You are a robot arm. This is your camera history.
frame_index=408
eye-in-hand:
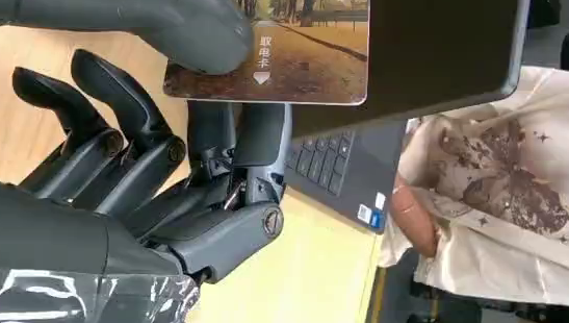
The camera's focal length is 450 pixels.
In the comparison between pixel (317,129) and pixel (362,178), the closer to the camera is pixel (317,129).
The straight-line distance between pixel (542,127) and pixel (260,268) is 61.6 centimeters.
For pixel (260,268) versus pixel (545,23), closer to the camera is pixel (260,268).
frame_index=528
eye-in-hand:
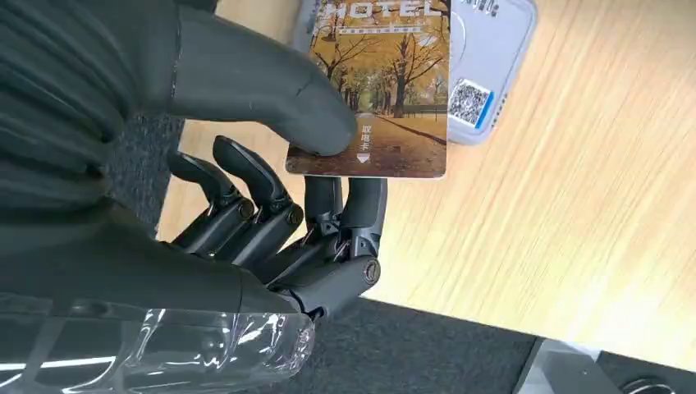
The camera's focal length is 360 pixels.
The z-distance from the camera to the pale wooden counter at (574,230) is 28.3 centimeters.
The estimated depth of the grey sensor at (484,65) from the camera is 20.0 centimeters.
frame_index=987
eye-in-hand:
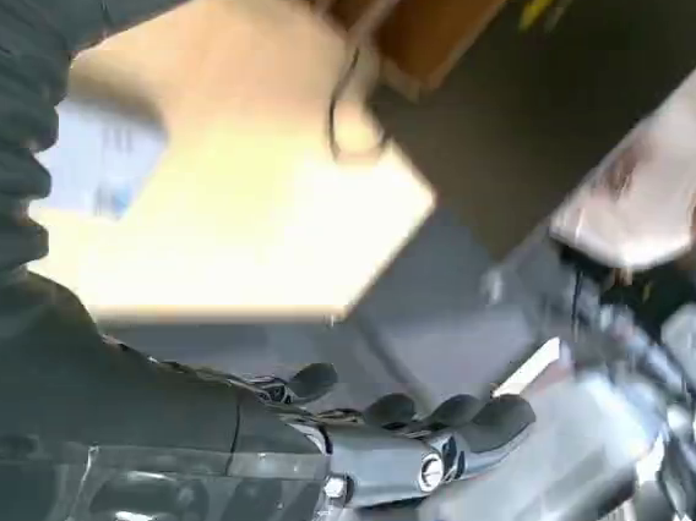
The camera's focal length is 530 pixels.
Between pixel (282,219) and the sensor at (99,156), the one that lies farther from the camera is pixel (282,219).
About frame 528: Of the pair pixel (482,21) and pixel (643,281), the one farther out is pixel (643,281).
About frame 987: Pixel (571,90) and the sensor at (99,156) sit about 32.1 centimeters from each other.
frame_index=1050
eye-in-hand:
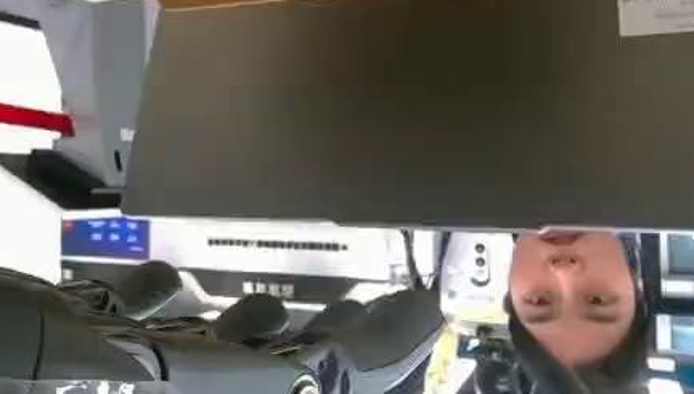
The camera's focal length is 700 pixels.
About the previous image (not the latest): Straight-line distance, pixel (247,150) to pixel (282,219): 12.6 centimeters.
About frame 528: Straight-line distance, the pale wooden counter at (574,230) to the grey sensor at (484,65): 16.7 centimeters.
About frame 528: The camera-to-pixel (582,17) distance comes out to 23.0 centimeters.
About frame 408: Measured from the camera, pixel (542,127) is 80.2 centimeters away.
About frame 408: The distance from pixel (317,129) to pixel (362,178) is 25.9 centimeters.
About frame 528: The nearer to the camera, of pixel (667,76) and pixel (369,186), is pixel (369,186).
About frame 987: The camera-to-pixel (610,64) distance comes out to 33.1 centimeters.
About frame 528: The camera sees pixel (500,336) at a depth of 135.5 centimeters.
